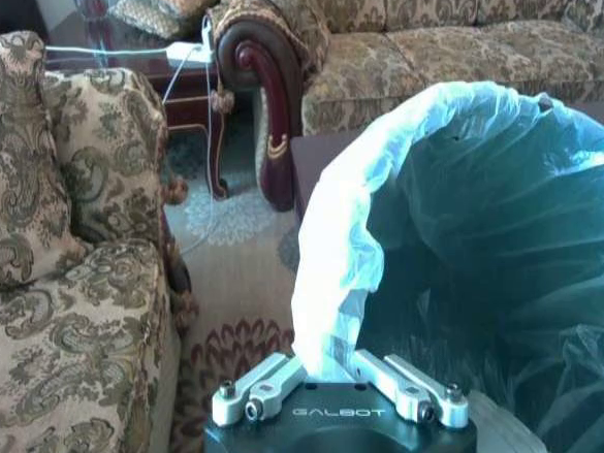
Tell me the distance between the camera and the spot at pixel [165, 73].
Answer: It's 133.8 cm away.
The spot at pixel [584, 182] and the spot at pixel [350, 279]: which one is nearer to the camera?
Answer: Closer: the spot at pixel [350, 279]
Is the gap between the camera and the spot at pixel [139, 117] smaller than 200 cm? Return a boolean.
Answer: true
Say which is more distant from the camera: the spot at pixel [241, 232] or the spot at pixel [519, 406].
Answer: The spot at pixel [241, 232] is deeper.
